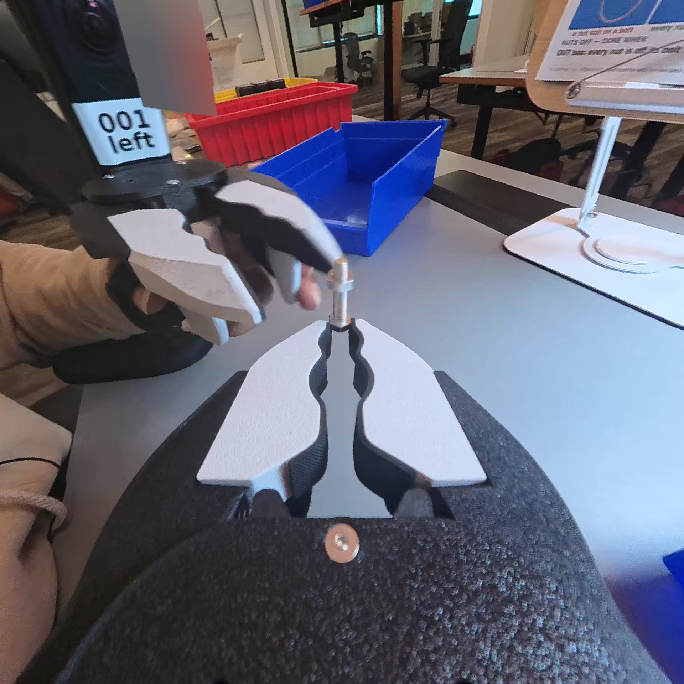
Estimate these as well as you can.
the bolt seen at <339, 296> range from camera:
12 cm
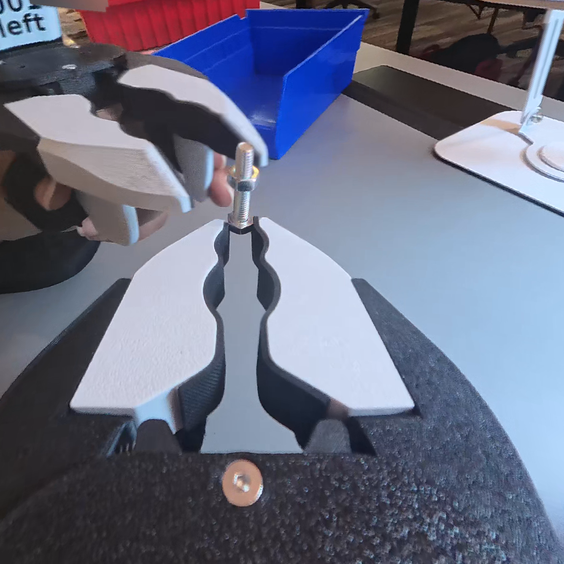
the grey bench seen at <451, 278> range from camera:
29 cm
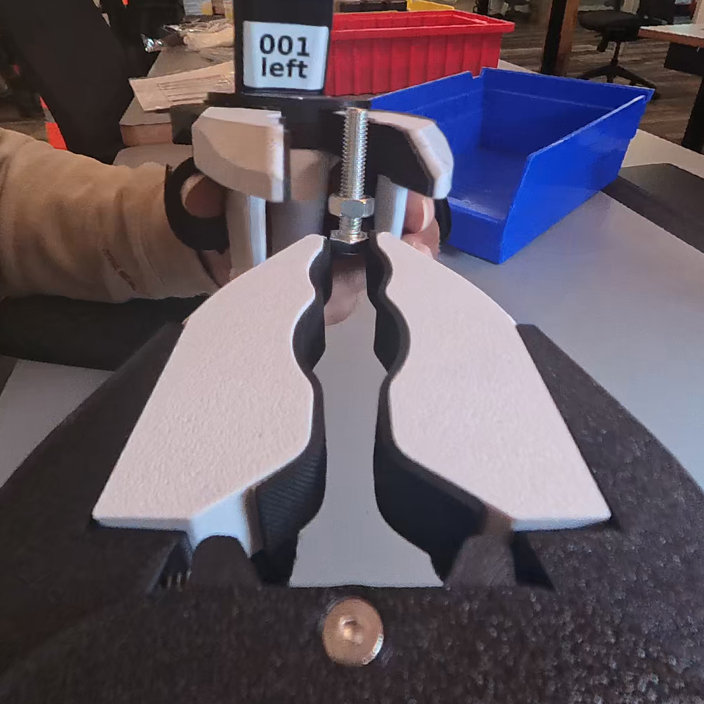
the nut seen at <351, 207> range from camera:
12 cm
